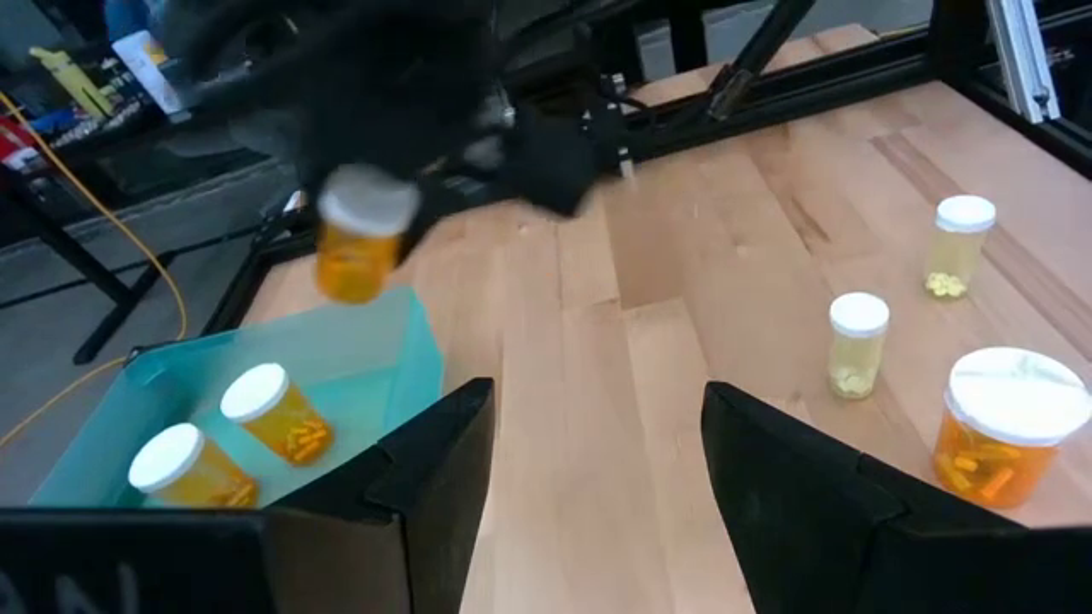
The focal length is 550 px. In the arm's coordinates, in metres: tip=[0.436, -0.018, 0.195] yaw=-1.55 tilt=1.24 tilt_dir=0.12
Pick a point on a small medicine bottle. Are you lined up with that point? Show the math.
Small medicine bottle: at (859, 309)
Where the gripper would land if it went straight down: below the picture
Error right in the picture ≈ 0.115 m
Error up in the picture ≈ 0.144 m
Picture right, in the arm's axes = (cos(yaw), sin(yaw)) = (cos(-1.55), sin(-1.55)) = (0.021, -1.000)
Picture up, in the arm's axes = (-sin(yaw), cos(yaw)) = (1.000, 0.021)
Move = error right × picture right + error up × picture up = 0.115 × (0.021, -1.000) + 0.144 × (1.000, 0.021) = (0.146, -0.112) m
Target = tip + move = (0.436, -0.018) + (0.146, -0.112) = (0.582, -0.130) m
Length of the move = √(0.146² + (-0.112)²) = 0.184 m
Lined up (within 0.02 m)? 0.184 ≥ 0.02, so no
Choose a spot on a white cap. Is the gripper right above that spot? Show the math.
White cap: at (1014, 394)
Where the gripper would land if it went straight down: below the picture
Error right in the picture ≈ 0.148 m
Error up in the picture ≈ 0.077 m
Picture right, in the arm's axes = (cos(yaw), sin(yaw)) = (cos(-1.55), sin(-1.55)) = (0.021, -1.000)
Picture up, in the arm's axes = (-sin(yaw), cos(yaw)) = (1.000, 0.021)
Move = error right × picture right + error up × picture up = 0.148 × (0.021, -1.000) + 0.077 × (1.000, 0.021) = (0.080, -0.146) m
Target = tip + move = (0.436, -0.018) + (0.080, -0.146) = (0.516, -0.164) m
Length of the move = √(0.080² + (-0.146)²) = 0.166 m
Lined up (within 0.02 m)? 0.166 ≥ 0.02, so no
